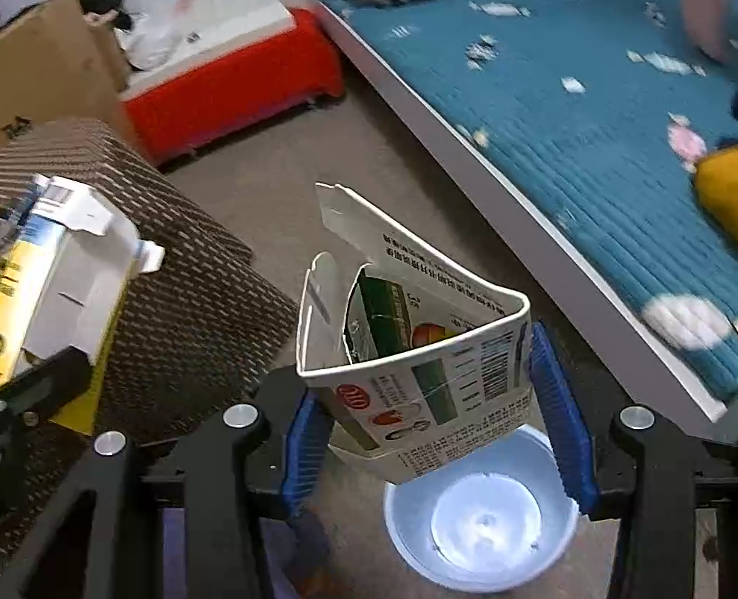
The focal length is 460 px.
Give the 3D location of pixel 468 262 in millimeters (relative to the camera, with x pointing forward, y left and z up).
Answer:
(1077, -237, 87)

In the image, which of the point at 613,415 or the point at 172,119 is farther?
the point at 172,119

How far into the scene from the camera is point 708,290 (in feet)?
1.357

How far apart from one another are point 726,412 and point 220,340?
50.4 centimetres

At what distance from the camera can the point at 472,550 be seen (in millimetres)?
697

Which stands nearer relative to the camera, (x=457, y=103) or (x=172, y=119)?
(x=457, y=103)

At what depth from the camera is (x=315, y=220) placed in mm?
1284

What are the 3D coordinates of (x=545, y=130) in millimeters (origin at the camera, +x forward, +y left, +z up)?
(658, -278, 266)

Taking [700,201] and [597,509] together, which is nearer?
[597,509]

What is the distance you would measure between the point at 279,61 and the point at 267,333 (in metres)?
1.277

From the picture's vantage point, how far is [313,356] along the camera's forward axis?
4.57 inches

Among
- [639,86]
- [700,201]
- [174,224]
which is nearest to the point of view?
[174,224]

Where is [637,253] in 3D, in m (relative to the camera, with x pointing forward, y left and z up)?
(0.479, -0.316, 0.046)

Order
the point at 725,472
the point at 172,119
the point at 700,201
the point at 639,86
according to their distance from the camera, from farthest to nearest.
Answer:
the point at 172,119
the point at 639,86
the point at 700,201
the point at 725,472

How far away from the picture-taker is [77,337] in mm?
152

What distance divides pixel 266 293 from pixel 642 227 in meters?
0.452

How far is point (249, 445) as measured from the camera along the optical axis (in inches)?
3.25

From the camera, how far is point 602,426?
7.6 centimetres

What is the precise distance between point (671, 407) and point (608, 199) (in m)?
0.286

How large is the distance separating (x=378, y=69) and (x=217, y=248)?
807 millimetres

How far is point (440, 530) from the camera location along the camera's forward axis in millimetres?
731

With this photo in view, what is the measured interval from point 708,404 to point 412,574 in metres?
0.577

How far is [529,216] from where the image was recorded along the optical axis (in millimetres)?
613
